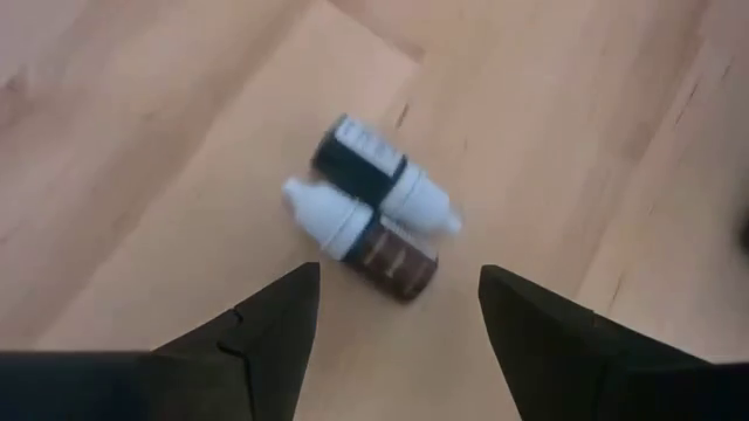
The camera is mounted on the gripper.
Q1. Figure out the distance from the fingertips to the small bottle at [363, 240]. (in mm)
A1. about 17 millimetres

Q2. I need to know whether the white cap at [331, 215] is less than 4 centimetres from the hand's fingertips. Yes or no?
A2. yes

